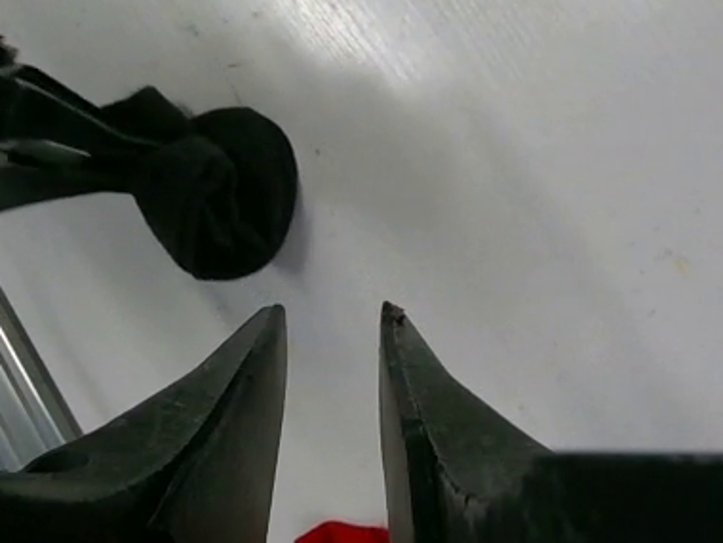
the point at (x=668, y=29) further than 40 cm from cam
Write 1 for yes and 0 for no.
0
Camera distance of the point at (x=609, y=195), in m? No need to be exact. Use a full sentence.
The z-distance from the camera to the point at (x=609, y=195) is 0.30 m.
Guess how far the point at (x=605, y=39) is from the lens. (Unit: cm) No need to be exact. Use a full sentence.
The depth of the point at (x=605, y=39) is 29 cm.
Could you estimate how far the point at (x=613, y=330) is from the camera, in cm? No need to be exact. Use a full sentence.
The point at (x=613, y=330) lies at roughly 31 cm from the camera.
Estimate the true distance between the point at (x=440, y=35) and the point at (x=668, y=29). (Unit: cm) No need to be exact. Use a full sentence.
The direct distance between the point at (x=440, y=35) and the point at (x=668, y=29) works out to 9 cm.
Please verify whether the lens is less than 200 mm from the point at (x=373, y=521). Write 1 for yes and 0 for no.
0
